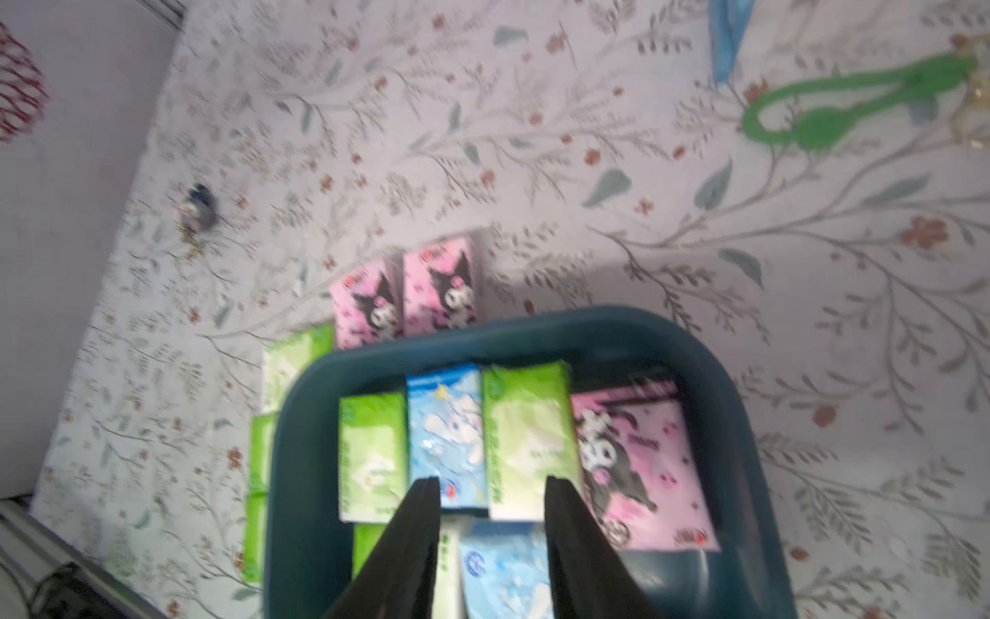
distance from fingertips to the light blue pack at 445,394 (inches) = 5
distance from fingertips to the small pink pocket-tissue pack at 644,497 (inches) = 4
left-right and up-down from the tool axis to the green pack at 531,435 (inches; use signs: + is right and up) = [1, -2]
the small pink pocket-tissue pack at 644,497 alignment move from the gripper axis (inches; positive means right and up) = [3, -2]
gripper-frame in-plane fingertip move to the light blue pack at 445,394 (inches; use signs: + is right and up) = [-1, -2]
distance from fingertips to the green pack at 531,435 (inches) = 4
